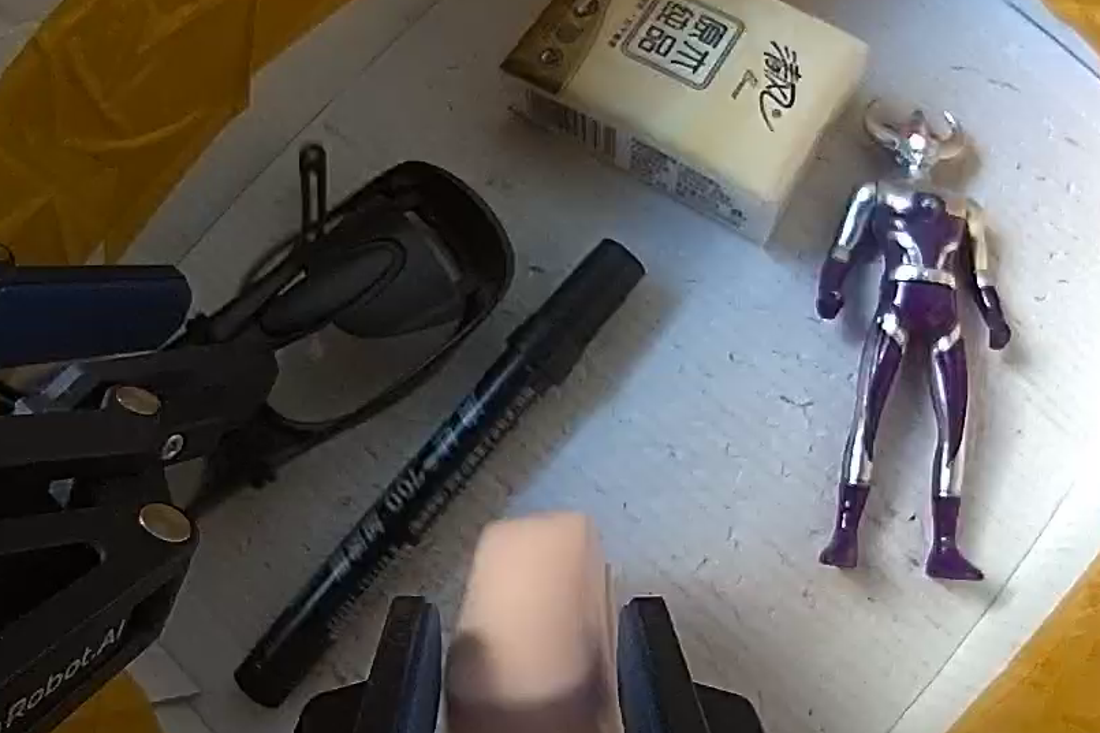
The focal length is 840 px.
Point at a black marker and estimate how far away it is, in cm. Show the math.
Pixel: (555, 334)
Edges: (248, 693), (628, 250)
Size in the image = sqrt((628 - 248)**2 + (693 - 250)**2) = 584 px
Physical size ~ 14.0 cm
Distance from the camera = focal length * physical size / size in the image = 840 * 14.0 / 584 = 20.1 cm
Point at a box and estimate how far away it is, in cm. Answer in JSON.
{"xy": [683, 75], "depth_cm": 18.1}
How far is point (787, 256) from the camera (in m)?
0.195
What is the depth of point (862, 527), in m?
0.181
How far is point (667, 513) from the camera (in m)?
0.188
